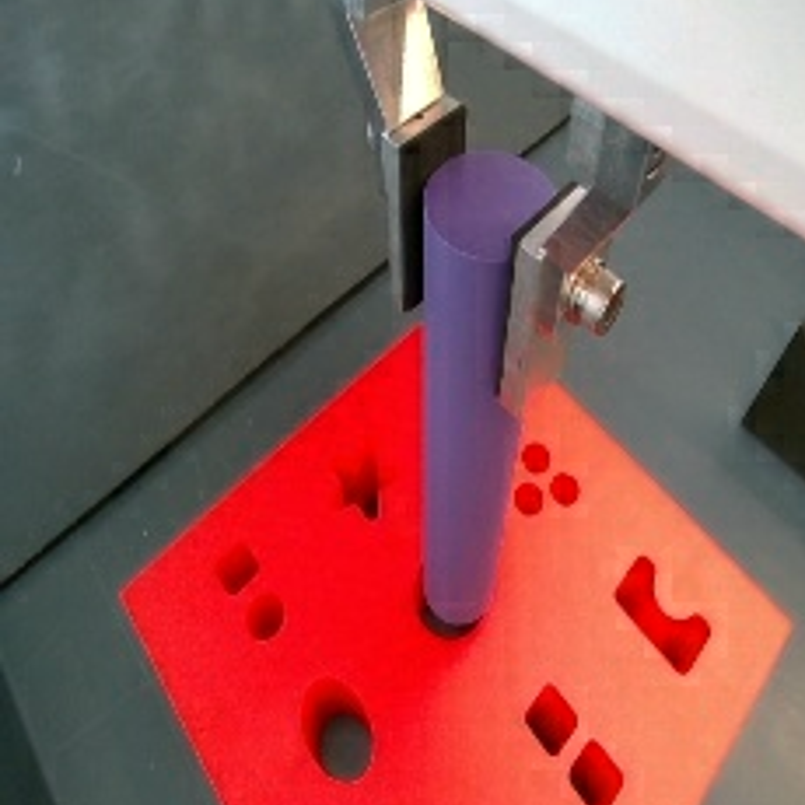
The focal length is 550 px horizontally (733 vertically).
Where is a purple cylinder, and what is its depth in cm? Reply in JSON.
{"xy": [477, 201], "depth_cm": 13.1}
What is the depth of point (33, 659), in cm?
29.4
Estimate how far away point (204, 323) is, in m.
0.354
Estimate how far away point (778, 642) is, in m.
0.257
